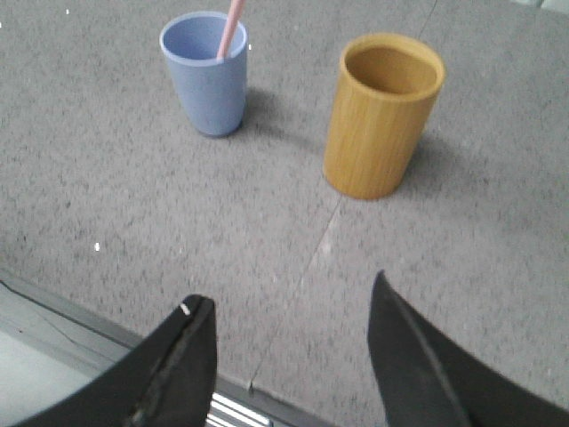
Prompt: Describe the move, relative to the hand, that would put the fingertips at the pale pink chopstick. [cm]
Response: left by 4.7 centimeters / up by 7.6 centimeters / forward by 28.7 centimeters

